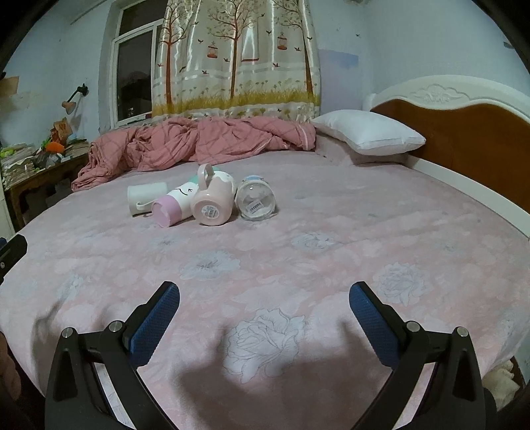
Question: I'm curious how long the pink mug located at (212, 203) is. I need it in cm. Leave out the unit.
Answer: 12

Question: Is it the pink mug located at (212, 203) or the white pillow located at (370, 133) that's farther from the camera?
Answer: white pillow

Question: Work out how far the pink quilt located at (264, 345) is from the white pillow located at (370, 133). I need it in cm. Leave out the unit.
Answer: 89

Question: Give an estimate of the distance between the pink mug located at (212, 203) and the white mug located at (140, 196). I need it in cm. Leave out the unit.
Answer: 23

Question: Which sits further from the lens, the pink quilt located at (264, 345) or the white mug located at (140, 196)?
Answer: white mug

Question: Give me the width of the pink mug located at (212, 203), please. I need it in cm. Leave out the unit.
Answer: 8

